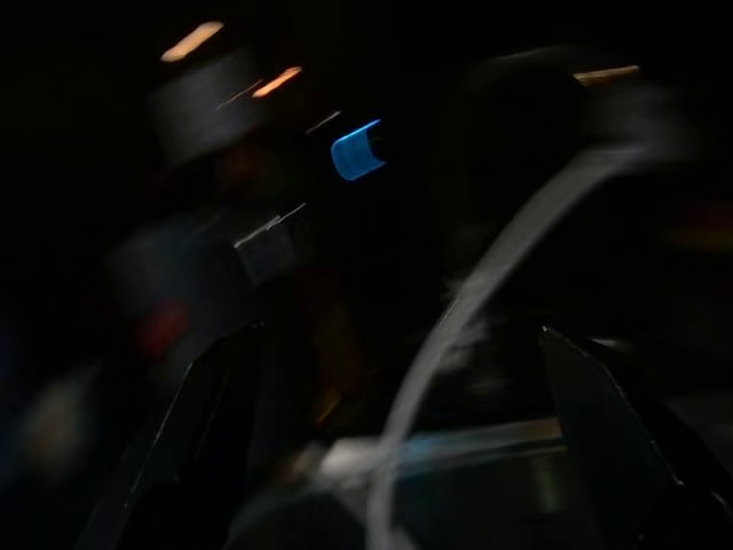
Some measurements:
So how far away from us is the surface at x=219, y=70 in this picture?
(A) 501 mm
(B) 308 mm
Answer: A
40 mm — is the surface at x=597, y=346 closer than that to the camera?
(A) Yes
(B) No
Answer: B
Which of the two, the surface at x=196, y=394 or the surface at x=497, y=473, is further from the camera?
(A) the surface at x=497, y=473
(B) the surface at x=196, y=394
Answer: A
Which object, the surface at x=611, y=419 or the surface at x=322, y=524, has more distance to the camera?
(A) the surface at x=611, y=419
(B) the surface at x=322, y=524
Answer: B
Camera distance of the surface at x=609, y=433?
(A) 121 mm
(B) 54 mm
(C) 181 mm
(D) 81 mm
Answer: D
